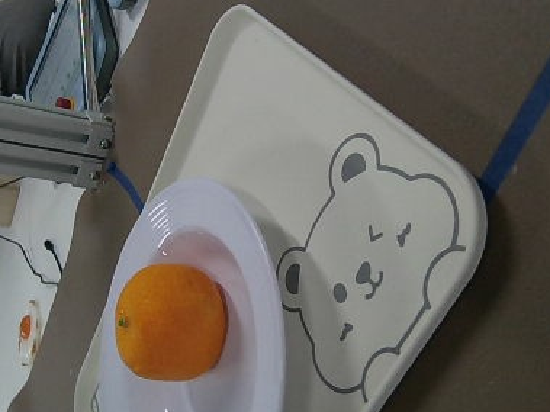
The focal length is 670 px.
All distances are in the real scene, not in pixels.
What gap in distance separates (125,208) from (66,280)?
0.498ft

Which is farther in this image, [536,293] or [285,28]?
[285,28]

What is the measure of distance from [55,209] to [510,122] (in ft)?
2.93

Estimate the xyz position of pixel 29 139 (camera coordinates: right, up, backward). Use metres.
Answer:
(-0.212, 0.057, -0.567)

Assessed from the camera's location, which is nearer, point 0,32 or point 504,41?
point 504,41

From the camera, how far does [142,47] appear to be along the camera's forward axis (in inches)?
22.79

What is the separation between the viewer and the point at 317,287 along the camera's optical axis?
351mm

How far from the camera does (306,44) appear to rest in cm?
39.3

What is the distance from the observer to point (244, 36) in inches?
17.54

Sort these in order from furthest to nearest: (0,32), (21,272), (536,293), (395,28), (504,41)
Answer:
(0,32) > (21,272) > (395,28) > (504,41) > (536,293)

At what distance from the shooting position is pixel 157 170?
530 millimetres

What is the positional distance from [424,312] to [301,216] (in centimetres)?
10.1

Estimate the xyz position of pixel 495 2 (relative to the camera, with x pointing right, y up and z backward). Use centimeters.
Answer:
(9.1, 8.4, -28.9)

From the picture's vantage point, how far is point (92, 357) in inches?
22.13

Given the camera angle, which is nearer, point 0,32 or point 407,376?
point 407,376

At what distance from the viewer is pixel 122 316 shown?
1.257 feet

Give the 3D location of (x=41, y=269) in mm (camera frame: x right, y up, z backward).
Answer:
(-382, -103, -1067)

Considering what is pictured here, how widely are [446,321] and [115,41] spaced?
0.74 metres

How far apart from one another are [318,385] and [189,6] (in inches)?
12.59

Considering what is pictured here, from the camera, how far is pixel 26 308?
1091 mm

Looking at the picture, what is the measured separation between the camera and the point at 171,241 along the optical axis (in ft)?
1.47

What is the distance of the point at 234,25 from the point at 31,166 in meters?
0.24

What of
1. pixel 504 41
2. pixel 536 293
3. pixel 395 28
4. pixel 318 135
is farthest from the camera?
pixel 318 135
